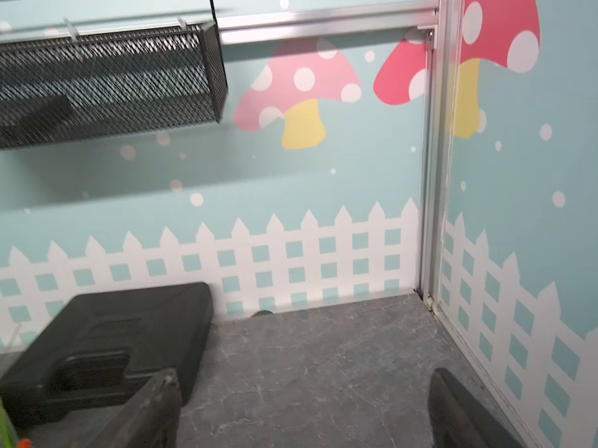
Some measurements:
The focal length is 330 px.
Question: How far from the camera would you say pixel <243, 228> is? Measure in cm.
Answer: 56.7

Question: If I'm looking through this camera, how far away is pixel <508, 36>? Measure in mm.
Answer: 358

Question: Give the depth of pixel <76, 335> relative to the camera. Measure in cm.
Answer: 47.8

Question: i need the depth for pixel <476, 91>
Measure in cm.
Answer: 42.6

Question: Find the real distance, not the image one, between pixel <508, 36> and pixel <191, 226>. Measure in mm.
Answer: 497

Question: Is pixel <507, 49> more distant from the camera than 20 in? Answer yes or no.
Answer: no

